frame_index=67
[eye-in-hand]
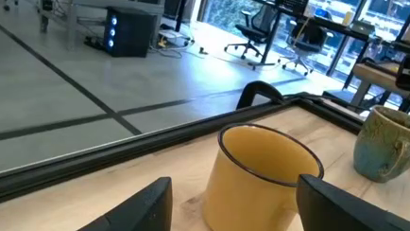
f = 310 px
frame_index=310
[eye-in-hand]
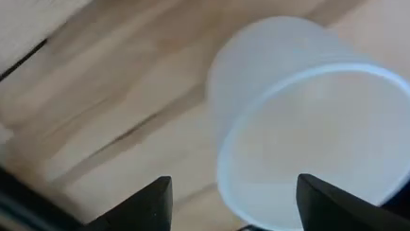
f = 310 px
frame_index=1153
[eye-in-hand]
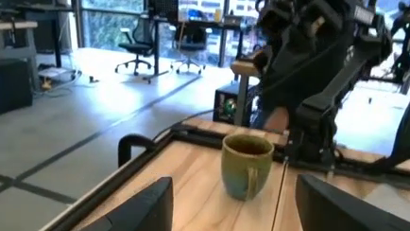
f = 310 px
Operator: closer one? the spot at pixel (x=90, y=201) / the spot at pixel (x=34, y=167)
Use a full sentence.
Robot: The spot at pixel (x=90, y=201) and the spot at pixel (x=34, y=167) differ in depth, and the closer of them is the spot at pixel (x=90, y=201).
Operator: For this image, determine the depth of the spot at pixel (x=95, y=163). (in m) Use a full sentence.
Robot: From the lens, the spot at pixel (x=95, y=163) is about 2.20 m away.
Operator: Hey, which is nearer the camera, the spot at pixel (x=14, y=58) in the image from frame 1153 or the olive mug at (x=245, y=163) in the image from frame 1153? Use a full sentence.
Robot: For the spot at pixel (x=14, y=58) in the image from frame 1153 versus the olive mug at (x=245, y=163) in the image from frame 1153, closer to the camera is the olive mug at (x=245, y=163) in the image from frame 1153.
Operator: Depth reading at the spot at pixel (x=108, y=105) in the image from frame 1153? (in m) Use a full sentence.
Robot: From where the picture was taken, the spot at pixel (x=108, y=105) in the image from frame 1153 is about 3.39 m away.
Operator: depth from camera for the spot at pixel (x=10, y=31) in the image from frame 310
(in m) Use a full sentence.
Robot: Seen from the camera, the spot at pixel (x=10, y=31) in the image from frame 310 lies at a depth of 0.17 m.
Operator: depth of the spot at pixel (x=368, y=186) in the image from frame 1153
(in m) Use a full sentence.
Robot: As far as I can tell, the spot at pixel (x=368, y=186) in the image from frame 1153 is 0.70 m from the camera.
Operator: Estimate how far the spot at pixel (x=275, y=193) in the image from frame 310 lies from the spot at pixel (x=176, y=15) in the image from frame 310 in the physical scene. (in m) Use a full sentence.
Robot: Taking depth into account, the spot at pixel (x=176, y=15) in the image from frame 310 and the spot at pixel (x=275, y=193) in the image from frame 310 are 0.11 m apart.
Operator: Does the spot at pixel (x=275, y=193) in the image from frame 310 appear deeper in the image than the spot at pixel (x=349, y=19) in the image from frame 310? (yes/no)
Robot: No
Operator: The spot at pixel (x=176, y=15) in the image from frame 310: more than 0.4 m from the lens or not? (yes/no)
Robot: No
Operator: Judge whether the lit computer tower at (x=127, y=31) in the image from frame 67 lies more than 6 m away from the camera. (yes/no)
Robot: No
